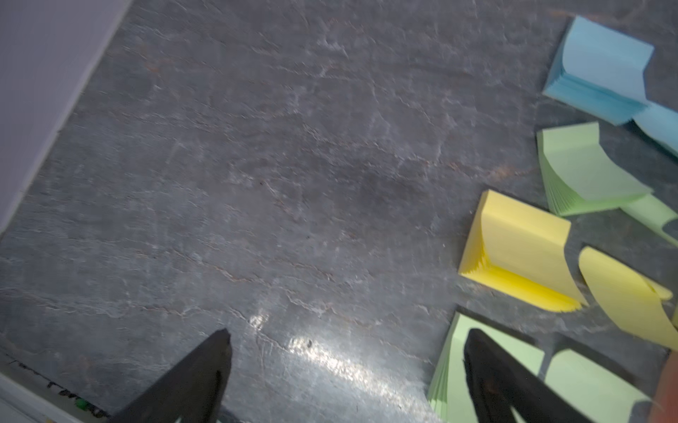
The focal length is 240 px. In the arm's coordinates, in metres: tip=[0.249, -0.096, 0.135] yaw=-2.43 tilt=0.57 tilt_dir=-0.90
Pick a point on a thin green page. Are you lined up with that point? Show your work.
Thin green page: pixel (587, 184)
Where the gripper would land: (338, 282)
Gap right in the image ~ 0.210 m
Gap up in the image ~ 0.081 m
Image right, in the arm's axes = (cos(yaw), sin(yaw)) = (cos(-2.43), sin(-2.43)) = (-0.757, -0.653)
Image up, in the arm's axes = (-sin(yaw), cos(yaw)) = (0.653, -0.757)
Move = gap right * image right + gap up * image up = 0.210 * (-0.757, -0.653) + 0.081 * (0.653, -0.757) = (-0.106, -0.198) m
Goal = tip + move = (0.249, -0.096) + (-0.106, -0.198) = (0.143, -0.294) m
Length of the move = sqrt((-0.106)**2 + (-0.198)**2) = 0.225 m
Lined up (within 0.02 m)? 0.225 >= 0.02, so no
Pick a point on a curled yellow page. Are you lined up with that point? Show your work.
Curled yellow page: pixel (514, 251)
Where the gripper would land: (338, 282)
Gap right in the image ~ 0.143 m
Gap up in the image ~ 0.028 m
Image right, in the arm's axes = (cos(yaw), sin(yaw)) = (cos(-2.43), sin(-2.43)) = (-0.757, -0.653)
Image up, in the arm's axes = (-sin(yaw), cos(yaw)) = (0.653, -0.757)
Move = gap right * image right + gap up * image up = 0.143 * (-0.757, -0.653) + 0.028 * (0.653, -0.757) = (-0.090, -0.115) m
Goal = tip + move = (0.249, -0.096) + (-0.090, -0.115) = (0.159, -0.211) m
Length of the move = sqrt((-0.090)**2 + (-0.115)**2) = 0.146 m
Lined up (within 0.02 m)? 0.146 >= 0.02, so no
